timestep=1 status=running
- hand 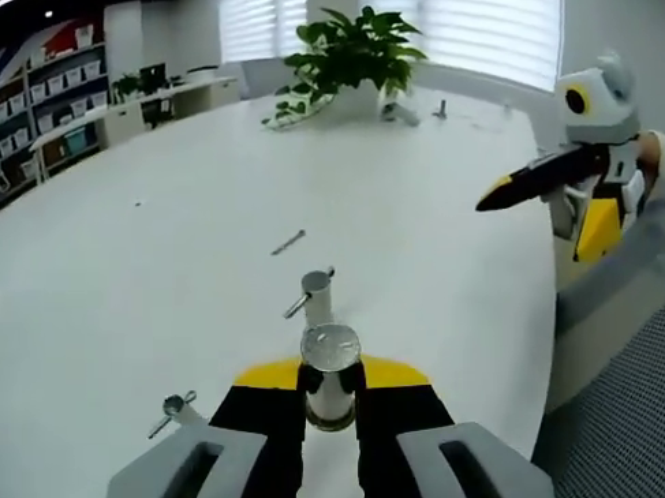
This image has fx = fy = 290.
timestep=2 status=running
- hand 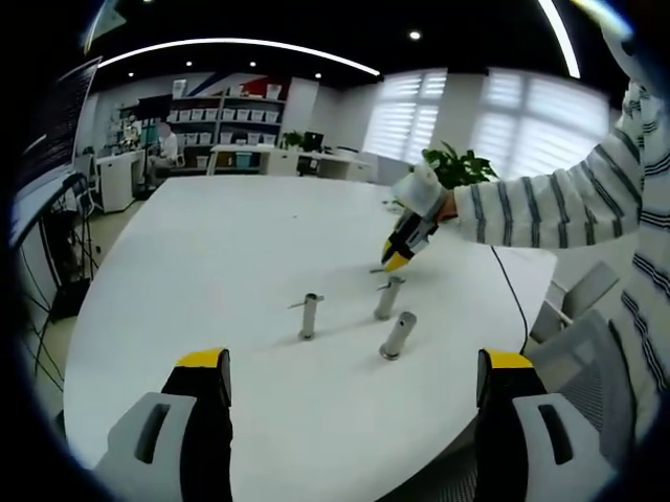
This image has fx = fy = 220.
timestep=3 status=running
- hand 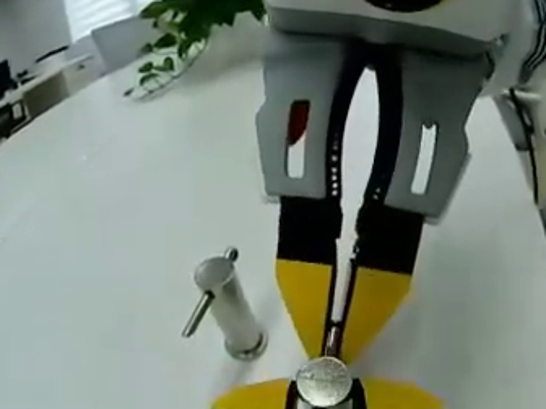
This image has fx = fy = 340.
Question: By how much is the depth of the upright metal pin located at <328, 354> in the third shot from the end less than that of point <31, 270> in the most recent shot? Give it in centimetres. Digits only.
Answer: 19.4

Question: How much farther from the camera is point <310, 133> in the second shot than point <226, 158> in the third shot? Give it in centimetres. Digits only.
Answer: 303.0

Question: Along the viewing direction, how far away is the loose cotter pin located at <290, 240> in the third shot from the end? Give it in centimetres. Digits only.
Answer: 33.0

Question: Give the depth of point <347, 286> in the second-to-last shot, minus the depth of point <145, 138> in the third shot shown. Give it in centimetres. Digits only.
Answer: -12.0

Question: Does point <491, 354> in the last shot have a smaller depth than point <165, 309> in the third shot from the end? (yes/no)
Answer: yes

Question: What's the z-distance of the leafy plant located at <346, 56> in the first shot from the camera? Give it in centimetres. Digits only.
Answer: 68.1

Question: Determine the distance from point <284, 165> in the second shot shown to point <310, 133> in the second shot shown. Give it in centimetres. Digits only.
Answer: 121.2

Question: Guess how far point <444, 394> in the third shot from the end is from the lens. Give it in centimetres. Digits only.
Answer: 18.6

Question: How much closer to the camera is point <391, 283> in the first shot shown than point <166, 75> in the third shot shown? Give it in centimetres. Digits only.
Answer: 50.7

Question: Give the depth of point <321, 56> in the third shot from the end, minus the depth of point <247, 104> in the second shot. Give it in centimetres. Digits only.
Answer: -300.7

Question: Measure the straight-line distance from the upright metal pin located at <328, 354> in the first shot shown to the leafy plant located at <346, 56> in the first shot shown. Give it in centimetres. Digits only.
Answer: 82.1

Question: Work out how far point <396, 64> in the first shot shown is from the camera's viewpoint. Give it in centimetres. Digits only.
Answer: 73.5

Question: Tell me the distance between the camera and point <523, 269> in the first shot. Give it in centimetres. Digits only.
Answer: 29.2

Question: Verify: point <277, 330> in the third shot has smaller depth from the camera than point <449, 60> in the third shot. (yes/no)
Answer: no

